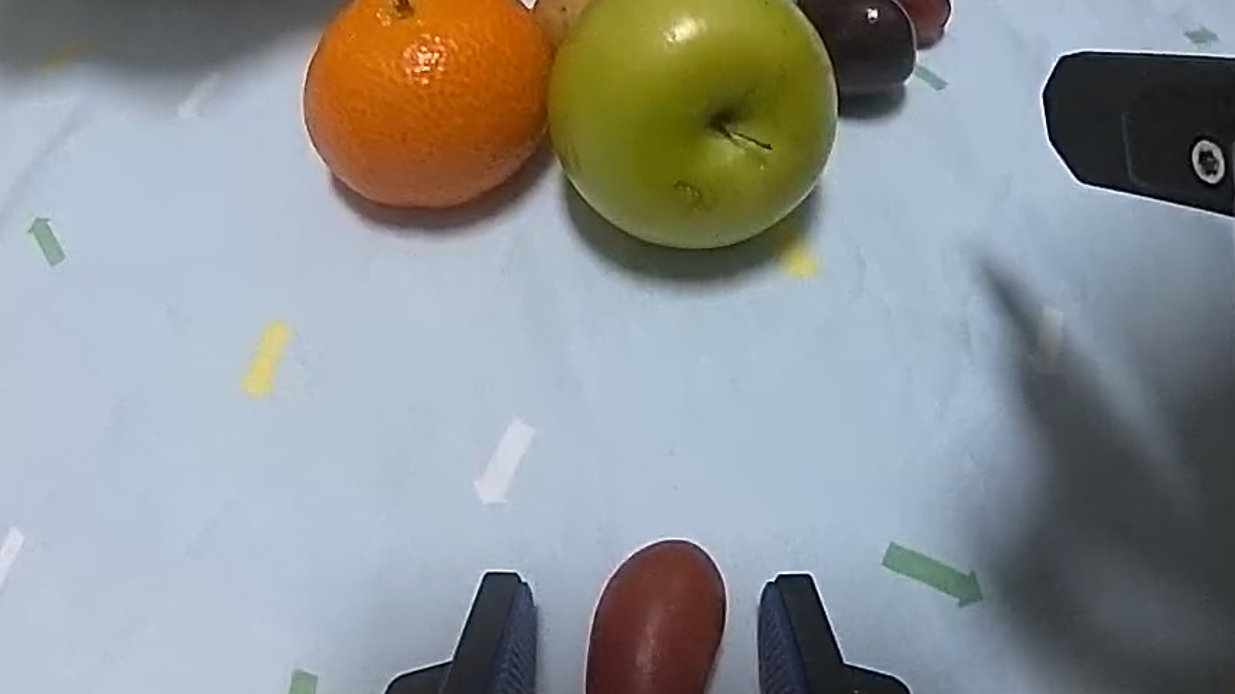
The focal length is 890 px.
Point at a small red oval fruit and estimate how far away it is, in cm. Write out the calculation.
Location: (658, 621)
Opposite edges: (590, 637), (715, 666)
Size in the image = √((715 - 590)² + (666 - 637)²) = 128 px
Real size ≈ 1.7 cm
Distance from the camera = focal length × real size / size in the image = 890 × 1.7 / 128 = 11.8 cm
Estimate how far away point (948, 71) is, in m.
0.18
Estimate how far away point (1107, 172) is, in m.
0.10
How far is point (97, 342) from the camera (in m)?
0.15
